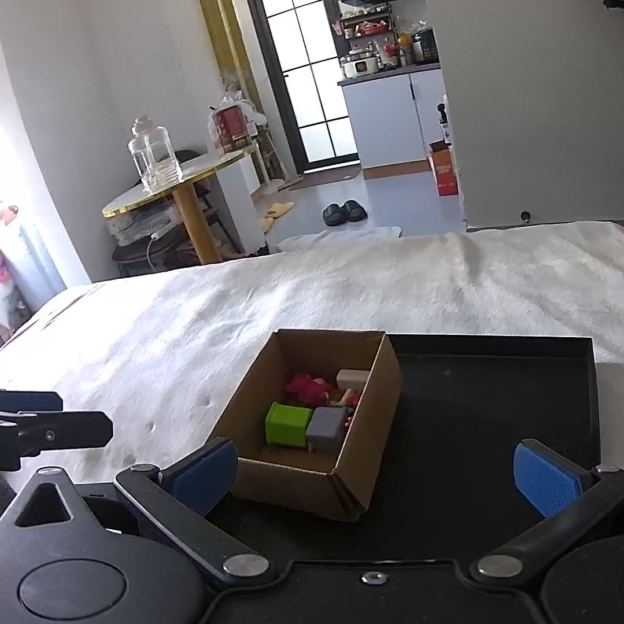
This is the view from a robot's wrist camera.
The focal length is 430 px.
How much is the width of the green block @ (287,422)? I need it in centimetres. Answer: 4.5 cm
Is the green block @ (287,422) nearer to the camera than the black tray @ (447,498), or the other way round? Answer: the black tray
